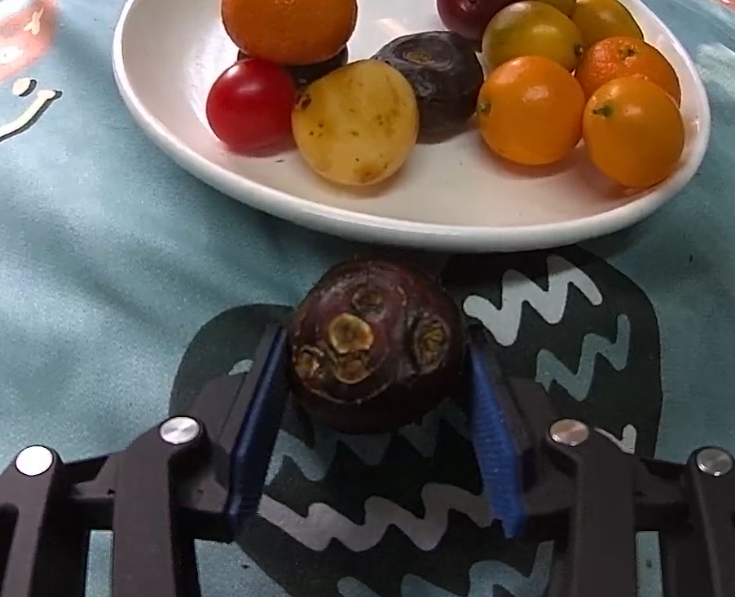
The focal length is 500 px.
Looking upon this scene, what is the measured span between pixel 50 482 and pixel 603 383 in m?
0.14

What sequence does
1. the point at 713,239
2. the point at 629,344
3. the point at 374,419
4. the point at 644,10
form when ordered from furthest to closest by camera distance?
the point at 644,10
the point at 713,239
the point at 629,344
the point at 374,419

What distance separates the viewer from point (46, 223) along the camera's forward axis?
0.15m

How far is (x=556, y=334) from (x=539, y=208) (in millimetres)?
45

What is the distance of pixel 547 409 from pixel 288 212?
7.4 centimetres

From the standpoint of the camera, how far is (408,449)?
0.424ft

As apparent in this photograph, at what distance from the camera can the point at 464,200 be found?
0.525ft

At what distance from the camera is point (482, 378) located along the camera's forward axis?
102 millimetres

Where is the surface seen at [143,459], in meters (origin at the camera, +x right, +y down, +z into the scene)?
(-0.036, 0.028, 0.073)

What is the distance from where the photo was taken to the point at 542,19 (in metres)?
0.16

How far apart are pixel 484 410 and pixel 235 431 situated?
49 mm

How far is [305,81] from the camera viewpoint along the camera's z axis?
151mm

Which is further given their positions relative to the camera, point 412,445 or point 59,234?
point 59,234

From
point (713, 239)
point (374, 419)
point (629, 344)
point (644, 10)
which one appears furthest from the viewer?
point (644, 10)

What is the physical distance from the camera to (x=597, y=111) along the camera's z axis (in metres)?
0.13

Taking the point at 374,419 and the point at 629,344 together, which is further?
the point at 629,344

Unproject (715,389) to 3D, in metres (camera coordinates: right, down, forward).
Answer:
(0.113, 0.036, 0.135)

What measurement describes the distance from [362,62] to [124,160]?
0.10m

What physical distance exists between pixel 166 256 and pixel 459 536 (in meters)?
0.12

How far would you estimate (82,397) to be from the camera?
0.13 m

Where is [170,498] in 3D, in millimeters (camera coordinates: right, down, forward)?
(-29, 31, 67)

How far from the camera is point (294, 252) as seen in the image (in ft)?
0.50

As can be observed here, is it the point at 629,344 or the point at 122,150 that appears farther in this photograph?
the point at 122,150
